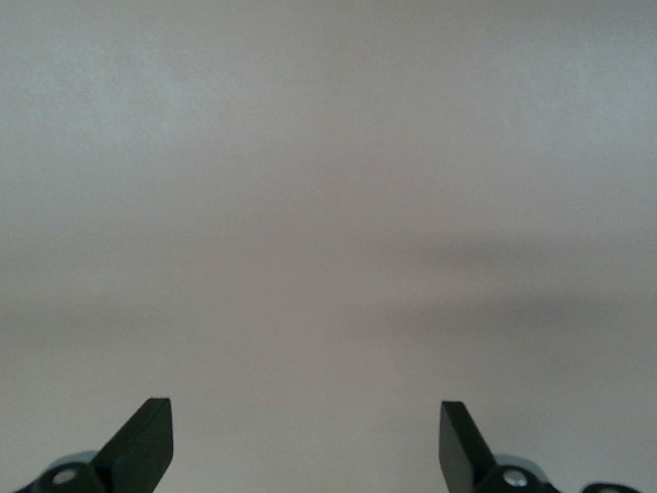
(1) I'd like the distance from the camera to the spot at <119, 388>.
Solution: About 586 millimeters from the camera.
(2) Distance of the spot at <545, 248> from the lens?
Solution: Looks like 546 millimeters.
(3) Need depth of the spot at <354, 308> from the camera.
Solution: About 563 millimeters.
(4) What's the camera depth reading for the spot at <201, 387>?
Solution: Its depth is about 586 millimeters.
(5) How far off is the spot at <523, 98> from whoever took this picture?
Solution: 509 millimeters.
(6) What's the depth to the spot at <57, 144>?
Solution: Somewhere near 521 millimeters.
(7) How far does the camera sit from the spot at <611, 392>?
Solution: I'd say 585 millimeters.
